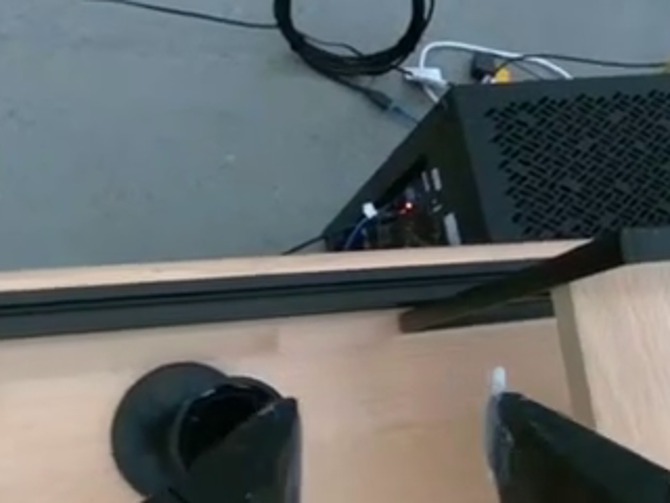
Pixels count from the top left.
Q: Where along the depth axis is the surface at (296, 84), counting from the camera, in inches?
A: about 53.3 inches
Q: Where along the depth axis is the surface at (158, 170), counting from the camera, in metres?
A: about 1.230 metres
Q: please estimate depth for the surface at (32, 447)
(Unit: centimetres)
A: about 30.4 centimetres
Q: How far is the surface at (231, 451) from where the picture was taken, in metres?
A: about 0.083 metres
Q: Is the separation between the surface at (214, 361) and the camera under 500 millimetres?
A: yes
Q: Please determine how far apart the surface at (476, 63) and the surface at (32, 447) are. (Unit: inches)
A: about 53.1 inches
